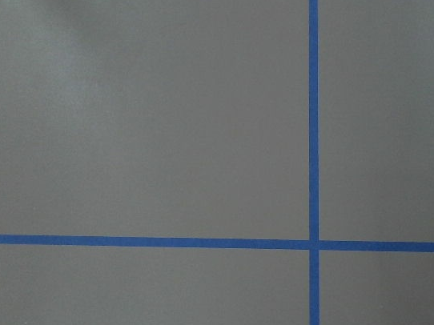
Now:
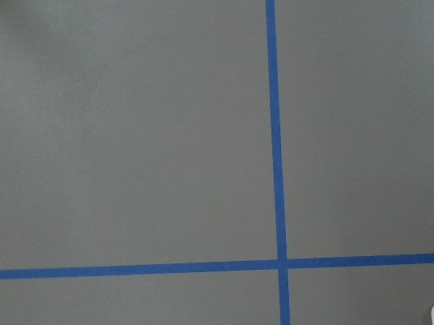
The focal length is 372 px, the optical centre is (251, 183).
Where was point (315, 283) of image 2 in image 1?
[346, 266]
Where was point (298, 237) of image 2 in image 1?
[331, 219]
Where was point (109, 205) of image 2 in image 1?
[142, 177]
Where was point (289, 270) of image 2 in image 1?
[320, 252]
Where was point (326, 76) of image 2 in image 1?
[366, 60]
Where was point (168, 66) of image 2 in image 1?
[208, 41]
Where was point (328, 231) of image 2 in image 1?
[361, 215]
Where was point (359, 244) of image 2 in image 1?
[391, 229]
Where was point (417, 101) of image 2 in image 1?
out of view
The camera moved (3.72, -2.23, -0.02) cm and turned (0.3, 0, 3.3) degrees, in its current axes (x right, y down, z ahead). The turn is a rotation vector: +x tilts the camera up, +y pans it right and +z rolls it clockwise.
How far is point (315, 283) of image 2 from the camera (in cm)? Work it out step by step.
In image 1: (346, 266)
Lens distortion: small
Corrected for the turn = (346, 266) rotated by (-0.3, 0, -3.3) degrees = (351, 262)
Parallax in x = 351 − 315 = 36 px
Pixels from centre = 351 − 251 = 100 px
Depth = (focal length × move right − pixels from centre × move ahead) / parallax = (372 × 3.72 − 100 × (-0.02)) / 36 = (1383.84 − (-2)) / 36 = 1385.84 / 36 = 38.5 cm
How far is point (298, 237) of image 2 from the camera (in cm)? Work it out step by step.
In image 1: (331, 219)
Lens distortion: small
Corrected for the turn = (331, 219) rotated by (-0.3, 0, -3.3) degrees = (333, 216)
Parallax in x = 333 − 298 = 35 px
Pixels from centre = 333 − 251 = 82 px
Depth = (focal length × move right − pixels from centre × move ahead) / parallax = (372 × 3.72 − 82 × (-0.02)) / 35 = (1383.84 − (-1.64)) / 35 = 1385.48 / 35 = 39.6 cm
